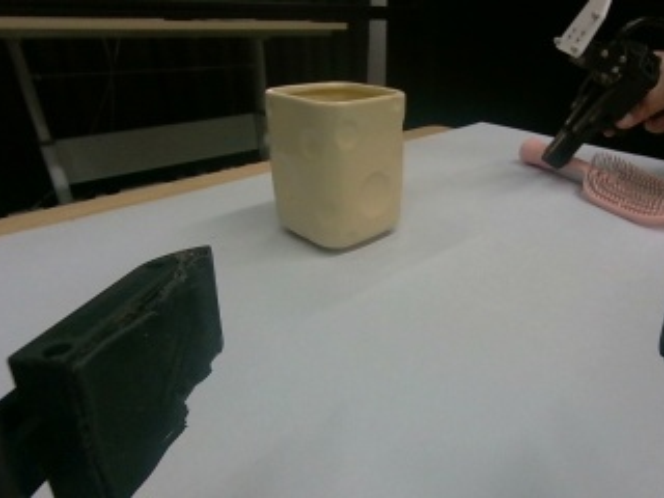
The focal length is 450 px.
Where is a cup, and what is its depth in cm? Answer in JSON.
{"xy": [335, 160], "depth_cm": 30.1}
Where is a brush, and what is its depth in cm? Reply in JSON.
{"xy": [640, 187], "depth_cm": 44.7}
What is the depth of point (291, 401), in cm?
20.9
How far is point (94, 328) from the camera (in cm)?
6.1
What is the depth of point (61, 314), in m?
0.259
